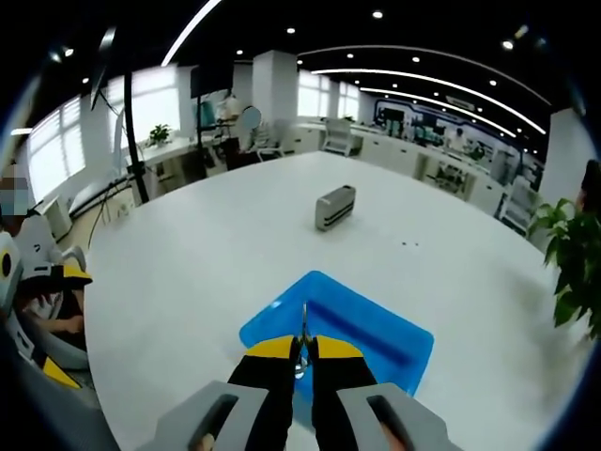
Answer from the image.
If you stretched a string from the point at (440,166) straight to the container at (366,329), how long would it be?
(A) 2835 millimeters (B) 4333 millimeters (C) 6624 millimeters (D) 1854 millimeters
(B) 4333 millimeters
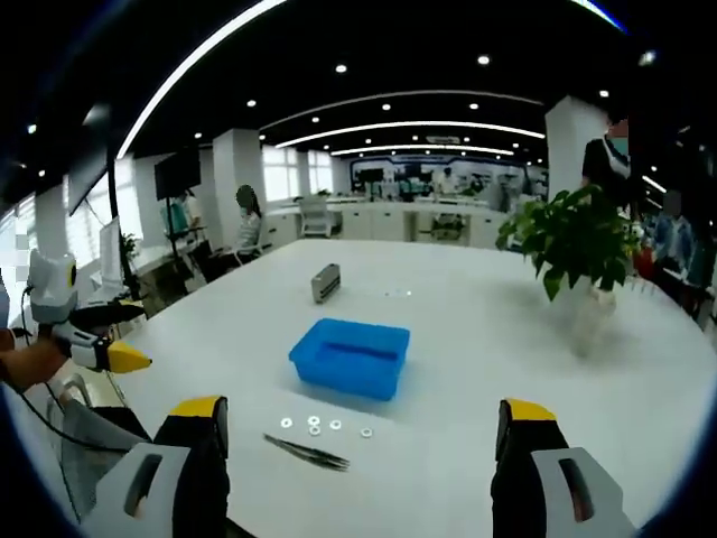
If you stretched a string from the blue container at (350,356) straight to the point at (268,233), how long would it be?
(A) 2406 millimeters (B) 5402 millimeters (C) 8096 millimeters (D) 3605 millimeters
(D) 3605 millimeters
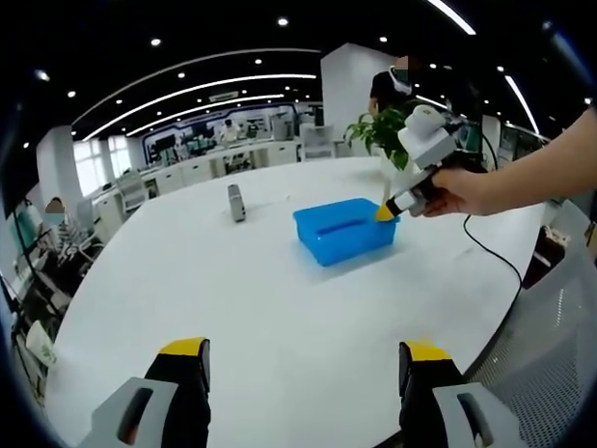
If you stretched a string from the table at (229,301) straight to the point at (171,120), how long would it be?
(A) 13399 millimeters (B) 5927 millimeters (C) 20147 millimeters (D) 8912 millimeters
(B) 5927 millimeters
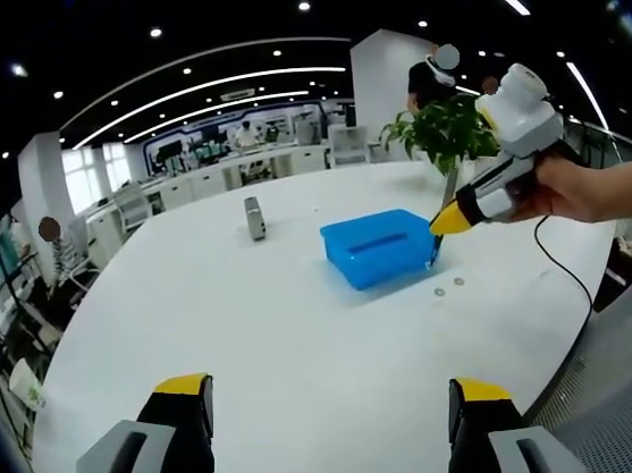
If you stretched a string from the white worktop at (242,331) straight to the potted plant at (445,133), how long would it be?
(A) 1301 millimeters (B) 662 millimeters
(B) 662 millimeters
